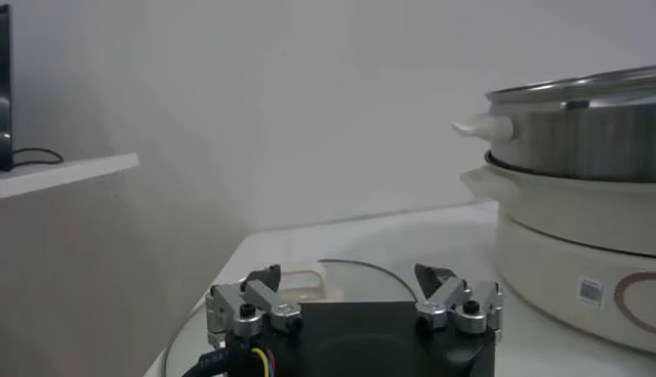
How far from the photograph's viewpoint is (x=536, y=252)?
31.4cm

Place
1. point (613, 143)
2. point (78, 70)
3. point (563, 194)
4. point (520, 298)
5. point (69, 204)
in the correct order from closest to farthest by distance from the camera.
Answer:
point (613, 143), point (563, 194), point (520, 298), point (78, 70), point (69, 204)

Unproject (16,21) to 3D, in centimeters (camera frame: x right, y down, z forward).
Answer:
(-57.7, -32.1, 62.5)

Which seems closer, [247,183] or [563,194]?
[563,194]

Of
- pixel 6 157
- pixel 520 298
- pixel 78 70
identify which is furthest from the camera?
pixel 78 70

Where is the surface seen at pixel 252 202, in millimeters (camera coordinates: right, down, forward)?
(-156, 17, 702)

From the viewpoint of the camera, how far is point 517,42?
60.7cm

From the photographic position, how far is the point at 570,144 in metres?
0.262

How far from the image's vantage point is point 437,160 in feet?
2.190

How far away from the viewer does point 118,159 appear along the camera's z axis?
1.472 ft

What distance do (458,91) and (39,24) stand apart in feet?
2.602

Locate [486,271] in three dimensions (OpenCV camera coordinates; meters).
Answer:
(0.201, 0.099, 0.428)

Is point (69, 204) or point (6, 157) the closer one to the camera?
point (6, 157)

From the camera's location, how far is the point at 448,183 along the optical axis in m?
0.679

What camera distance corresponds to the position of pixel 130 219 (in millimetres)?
719

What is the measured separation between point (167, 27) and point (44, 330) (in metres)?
0.757

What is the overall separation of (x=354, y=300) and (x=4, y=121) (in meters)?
0.594

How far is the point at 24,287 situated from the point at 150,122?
1.653 feet

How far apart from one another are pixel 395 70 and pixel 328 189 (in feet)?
0.852

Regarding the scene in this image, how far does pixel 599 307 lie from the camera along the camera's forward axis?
27.2cm

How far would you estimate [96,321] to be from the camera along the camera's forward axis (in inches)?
31.02

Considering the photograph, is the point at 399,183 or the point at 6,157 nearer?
the point at 6,157

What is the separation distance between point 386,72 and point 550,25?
299 mm
